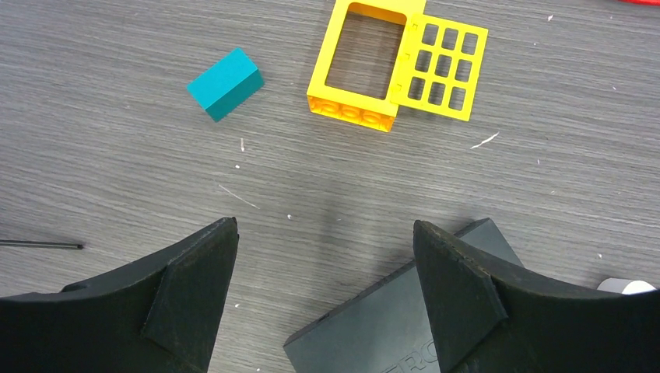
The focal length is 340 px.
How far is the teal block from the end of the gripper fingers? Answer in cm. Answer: 15.1cm.
